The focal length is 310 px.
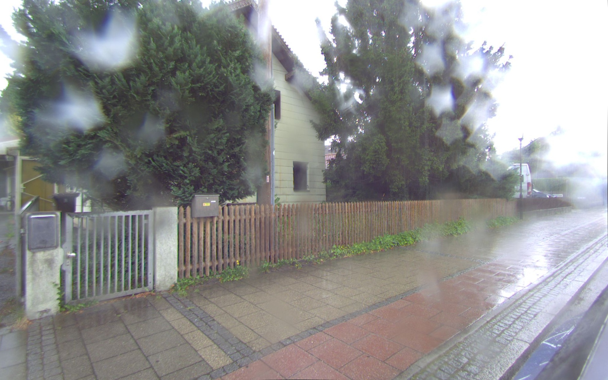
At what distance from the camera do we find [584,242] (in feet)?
26.2

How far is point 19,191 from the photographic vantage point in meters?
10.1

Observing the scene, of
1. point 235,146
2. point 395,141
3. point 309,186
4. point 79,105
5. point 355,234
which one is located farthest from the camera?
point 309,186

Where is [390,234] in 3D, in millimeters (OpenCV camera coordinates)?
(2201, 1125, 7641)

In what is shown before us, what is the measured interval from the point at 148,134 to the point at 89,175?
97cm

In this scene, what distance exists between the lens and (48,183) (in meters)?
5.25

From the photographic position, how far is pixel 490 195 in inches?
539

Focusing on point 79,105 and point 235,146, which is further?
point 235,146

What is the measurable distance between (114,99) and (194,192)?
1.57 meters

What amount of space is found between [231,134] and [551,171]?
34.8m

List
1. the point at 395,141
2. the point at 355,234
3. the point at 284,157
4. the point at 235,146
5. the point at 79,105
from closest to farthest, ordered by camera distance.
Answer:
the point at 79,105 < the point at 235,146 < the point at 355,234 < the point at 395,141 < the point at 284,157

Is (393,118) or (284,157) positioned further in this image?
(284,157)

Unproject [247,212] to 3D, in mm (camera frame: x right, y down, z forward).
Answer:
(-859, 409, 5100)

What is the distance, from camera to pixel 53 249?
5.39 metres

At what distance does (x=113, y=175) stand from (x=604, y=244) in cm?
1081

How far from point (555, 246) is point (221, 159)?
8074mm

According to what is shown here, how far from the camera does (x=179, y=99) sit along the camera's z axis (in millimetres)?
4134

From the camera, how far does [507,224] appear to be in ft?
40.9

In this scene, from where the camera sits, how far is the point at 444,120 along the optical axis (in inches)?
385

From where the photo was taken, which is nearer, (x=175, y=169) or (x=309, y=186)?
(x=175, y=169)

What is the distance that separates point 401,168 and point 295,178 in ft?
14.8

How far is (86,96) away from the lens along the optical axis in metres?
3.81

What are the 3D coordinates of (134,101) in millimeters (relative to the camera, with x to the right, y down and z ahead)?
(-2091, -1037, 3980)
